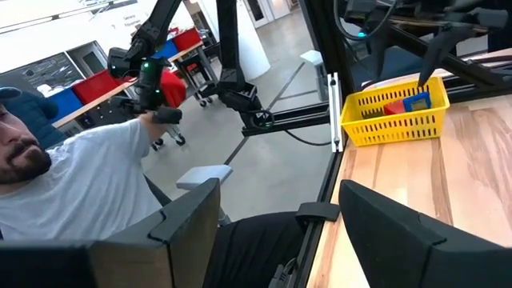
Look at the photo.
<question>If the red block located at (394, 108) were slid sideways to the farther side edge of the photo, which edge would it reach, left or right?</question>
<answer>left</answer>
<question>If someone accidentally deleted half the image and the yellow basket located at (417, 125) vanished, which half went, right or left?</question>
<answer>right</answer>
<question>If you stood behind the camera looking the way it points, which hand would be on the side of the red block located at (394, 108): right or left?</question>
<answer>right</answer>
